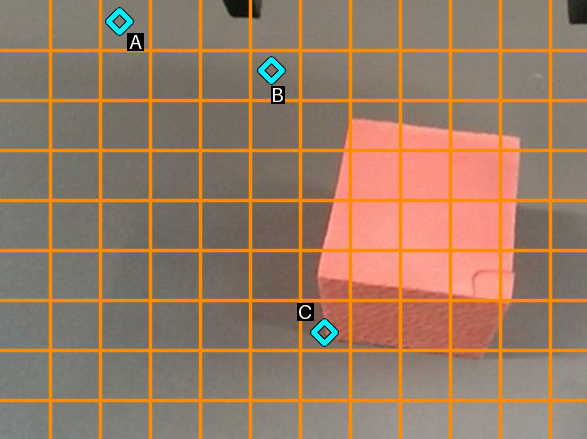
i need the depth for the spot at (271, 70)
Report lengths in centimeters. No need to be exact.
around 32 cm
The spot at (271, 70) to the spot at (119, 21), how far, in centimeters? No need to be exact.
around 9 cm
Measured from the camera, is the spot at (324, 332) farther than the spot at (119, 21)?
no
